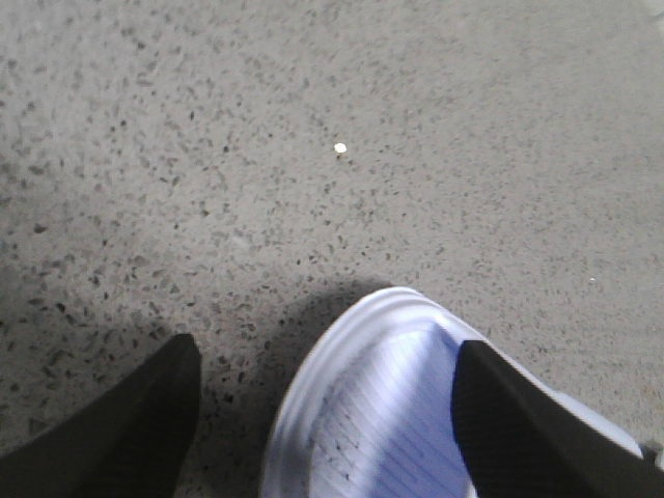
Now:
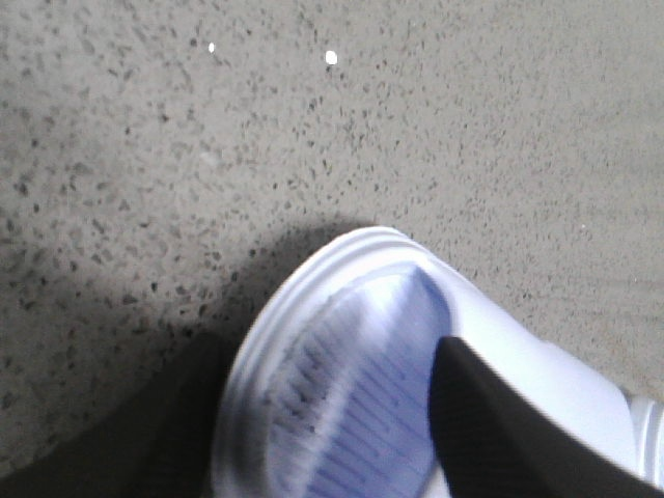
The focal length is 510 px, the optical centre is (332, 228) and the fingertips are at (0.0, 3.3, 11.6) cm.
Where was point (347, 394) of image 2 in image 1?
[377, 446]
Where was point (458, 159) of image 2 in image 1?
[461, 225]
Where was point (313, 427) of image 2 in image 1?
[348, 475]
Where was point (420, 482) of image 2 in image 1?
out of view
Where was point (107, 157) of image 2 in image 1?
[160, 249]
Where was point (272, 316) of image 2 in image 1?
[308, 375]
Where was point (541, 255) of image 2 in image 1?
[552, 310]
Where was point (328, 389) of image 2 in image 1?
[360, 439]
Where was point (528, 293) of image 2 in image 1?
[543, 347]
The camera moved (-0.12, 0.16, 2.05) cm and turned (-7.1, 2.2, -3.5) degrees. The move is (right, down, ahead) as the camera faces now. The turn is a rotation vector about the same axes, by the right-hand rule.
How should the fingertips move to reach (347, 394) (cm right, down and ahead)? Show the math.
Match in image 1: (377, 446)
Lens distortion: small, but the shift is too small to rely on once the turn is undone
Depth ≈ 12.5 cm
Right of the camera = (x - centre x) × depth / focal length = (347 - 332) × 12.5 / 510 = 0.4 cm
Down from the camera = (y - centre y) × depth / focal length = (394 - 228) × 12.5 / 510 = 4.1 cm
From the fingertips = (right, down, depth) - fingertips = (0.4, 4.1, 12.5) - (0.0, 3.3, 11.6) = (0.4, 0.8, 0.9) cm
Between the fingers? maybe
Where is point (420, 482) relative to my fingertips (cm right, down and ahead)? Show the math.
Match in image 1: out of view, so can't triangulate
Depth ≈ 12.6 cm
Right of the camera = (x - centre x) × depth / focal length = (420 - 332) × 12.6 / 510 = 2.2 cm
Down from the camera = (y - centre y) × depth / focal length = (482 - 228) × 12.6 / 510 = 6.3 cm
From the fingertips = (right, down, depth) - fingertips = (2.2, 6.3, 12.6) - (0.0, 3.3, 11.6) = (2.2, 3.0, 1.0) cm
Between the fingers? no
